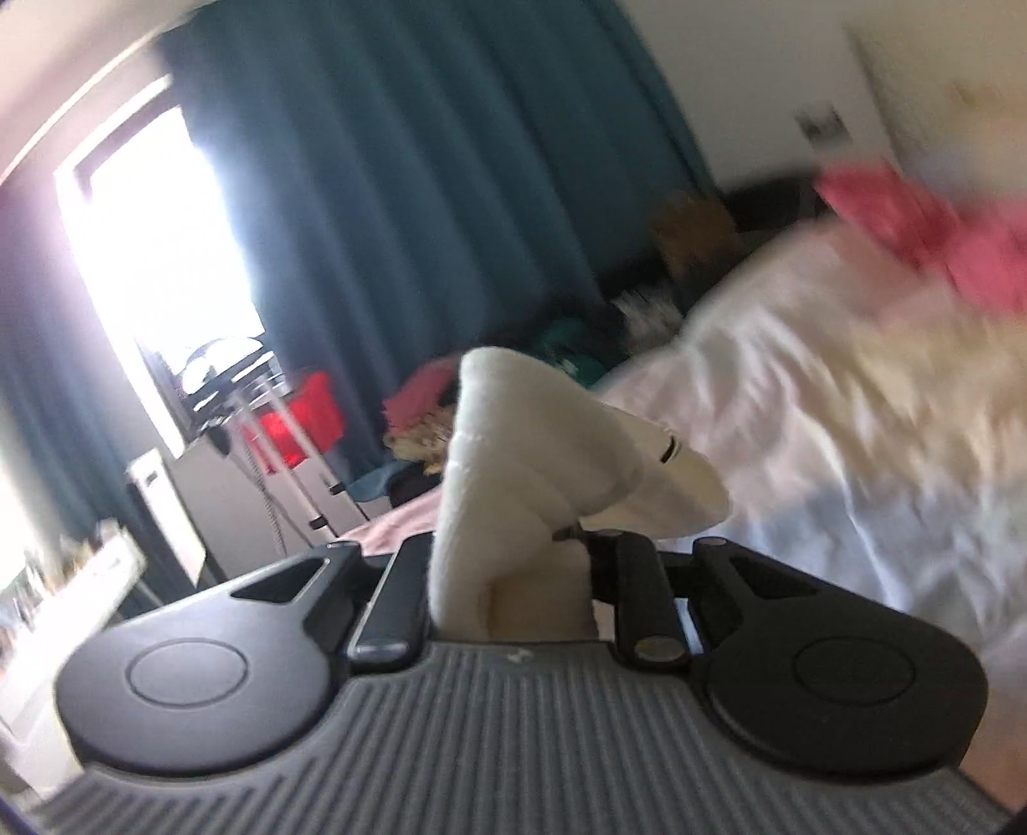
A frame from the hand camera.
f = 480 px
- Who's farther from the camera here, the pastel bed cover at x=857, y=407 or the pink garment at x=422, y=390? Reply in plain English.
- The pink garment is the more distant one.
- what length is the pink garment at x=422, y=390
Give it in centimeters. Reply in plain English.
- It's about 31.4 centimeters long.
